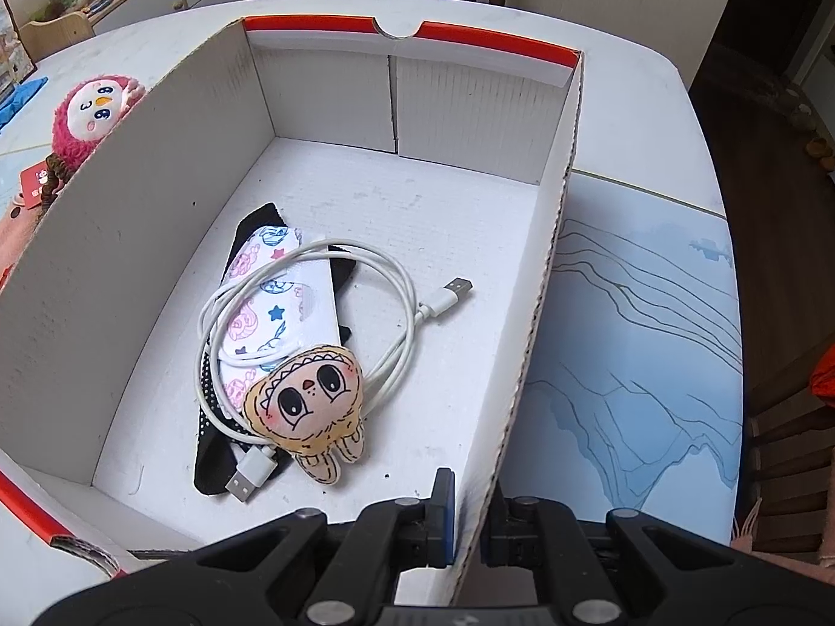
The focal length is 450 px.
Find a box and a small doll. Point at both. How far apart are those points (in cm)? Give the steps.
Box: at (430, 146), depth: about 27.1 cm
Small doll: at (305, 406), depth: about 17.1 cm
Offset in the image plane: about 16.6 cm
Depth offset = 27.1 - 17.1 = 10.0 cm
Straight-line distance = sqrt(offset in the image plane^2 + depth offset^2) = sqrt(16.6^2 + 10.0^2) = 19.4 cm
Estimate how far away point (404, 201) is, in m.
0.269
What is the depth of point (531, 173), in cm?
27.1
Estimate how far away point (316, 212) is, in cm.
26.3
